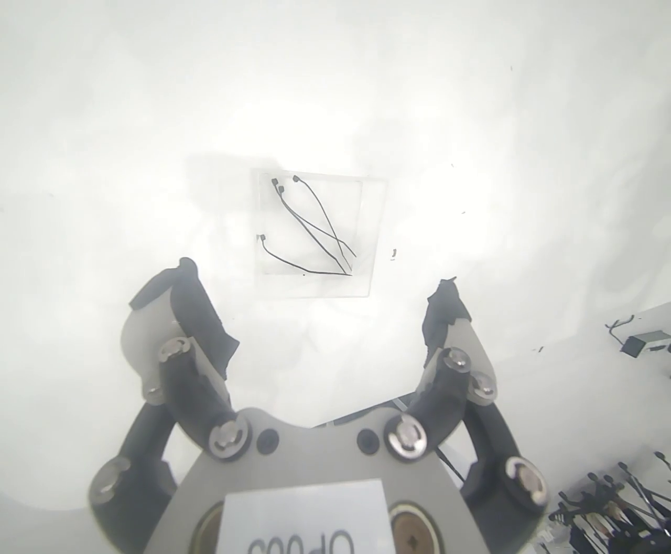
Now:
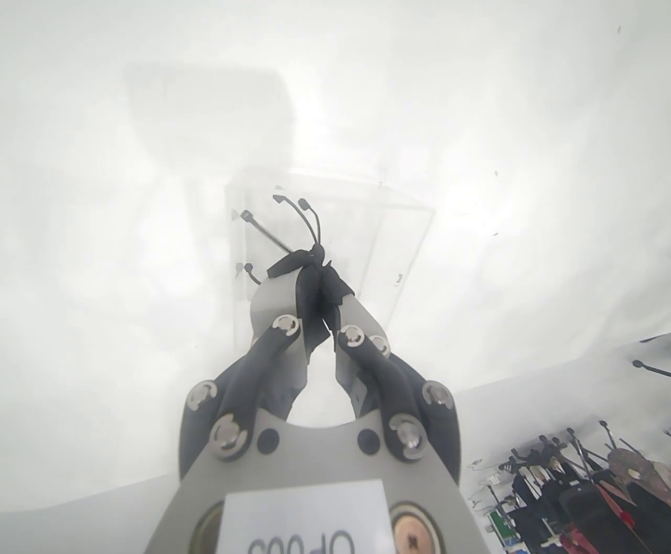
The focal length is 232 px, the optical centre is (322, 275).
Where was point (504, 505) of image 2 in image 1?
out of view
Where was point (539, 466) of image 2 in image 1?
[596, 513]
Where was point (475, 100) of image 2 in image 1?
[426, 118]
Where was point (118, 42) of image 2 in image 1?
[205, 100]
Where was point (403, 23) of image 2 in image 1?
[371, 77]
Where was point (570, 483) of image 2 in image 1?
[640, 535]
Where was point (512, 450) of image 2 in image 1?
[560, 493]
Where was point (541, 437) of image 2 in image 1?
[590, 476]
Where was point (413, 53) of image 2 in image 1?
[380, 93]
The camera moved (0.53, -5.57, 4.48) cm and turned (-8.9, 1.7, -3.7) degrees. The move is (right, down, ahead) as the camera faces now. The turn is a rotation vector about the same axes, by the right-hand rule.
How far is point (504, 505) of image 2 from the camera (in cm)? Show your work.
Same point in image 1: out of view, so can't triangulate
Depth: about 325.3 cm
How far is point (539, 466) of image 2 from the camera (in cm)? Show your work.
Same point in image 1: (596, 513)
Lens distortion: small
Corrected for the turn = (596, 513) rotated by (8.9, -1.7, 3.7) degrees = (534, 457)
Parallax in y = 457 - 466 = -9 px, too small to triangulate
Depth: about 262.8 cm
